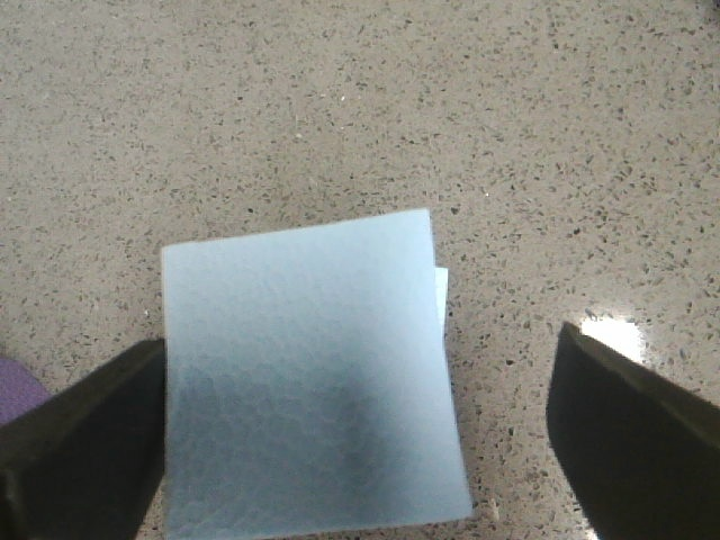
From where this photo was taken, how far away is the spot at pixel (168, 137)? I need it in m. It's roughly 0.27 m from the lens.
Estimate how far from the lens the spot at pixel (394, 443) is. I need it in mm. Estimated at 103 mm.
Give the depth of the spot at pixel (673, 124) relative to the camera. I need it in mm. 236 mm.
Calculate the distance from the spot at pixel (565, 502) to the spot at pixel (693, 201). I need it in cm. I'd say 13 cm.
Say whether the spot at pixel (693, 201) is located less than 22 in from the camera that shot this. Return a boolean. true
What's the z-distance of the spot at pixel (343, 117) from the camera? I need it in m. Estimated at 0.26 m.
